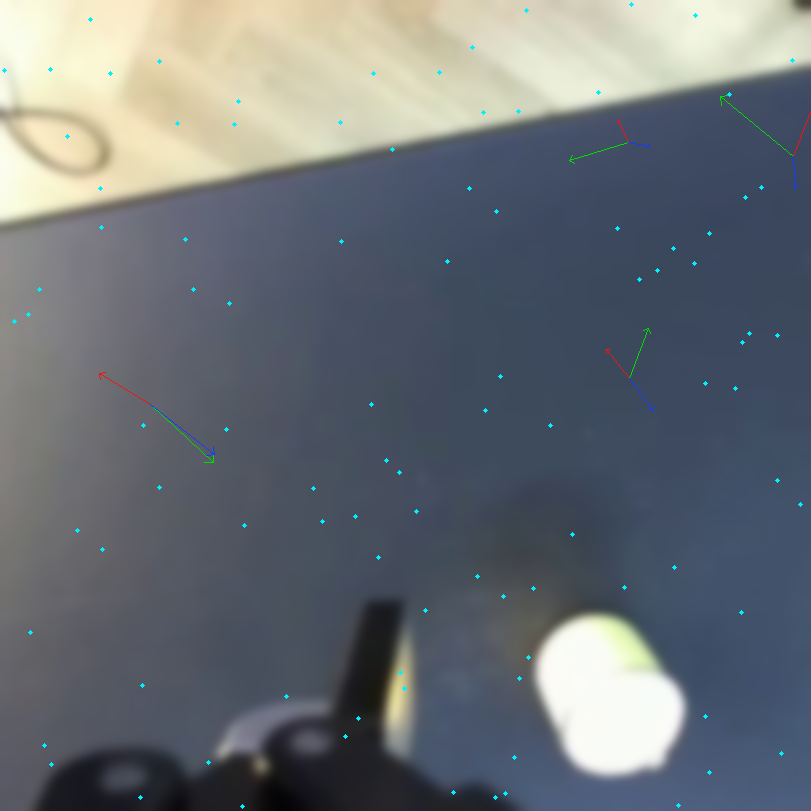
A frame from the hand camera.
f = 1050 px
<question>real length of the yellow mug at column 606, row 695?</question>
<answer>Approximately 12.2 centimeters</answer>
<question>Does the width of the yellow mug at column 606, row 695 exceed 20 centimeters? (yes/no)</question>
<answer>No</answer>
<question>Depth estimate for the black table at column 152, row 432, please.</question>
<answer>Approximately 65.8 centimeters</answer>
